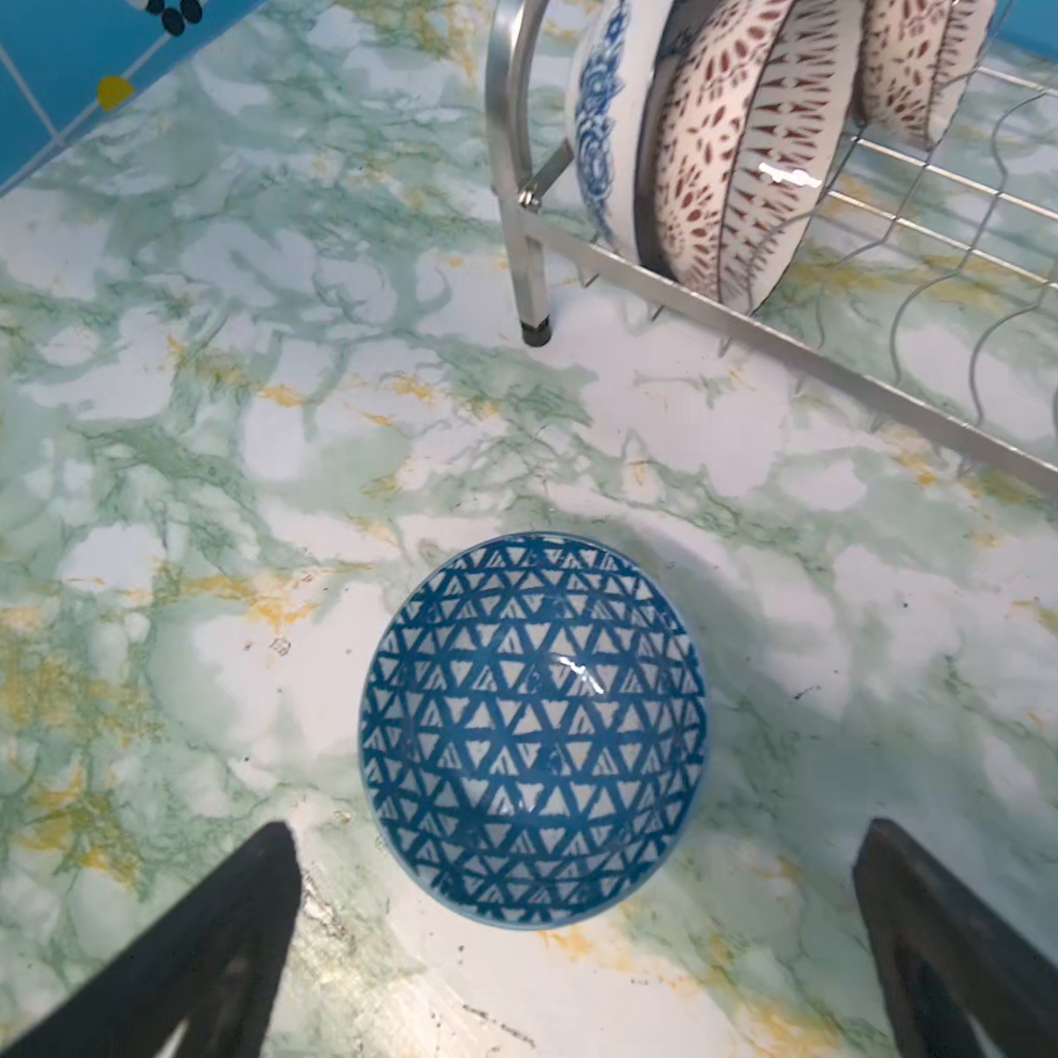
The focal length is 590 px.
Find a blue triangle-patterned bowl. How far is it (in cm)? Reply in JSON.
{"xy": [535, 724], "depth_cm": 23.4}
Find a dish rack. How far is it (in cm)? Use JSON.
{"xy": [1056, 274], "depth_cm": 32.9}
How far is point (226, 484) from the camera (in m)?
0.294
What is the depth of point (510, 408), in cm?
30.6
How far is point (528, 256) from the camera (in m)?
0.269
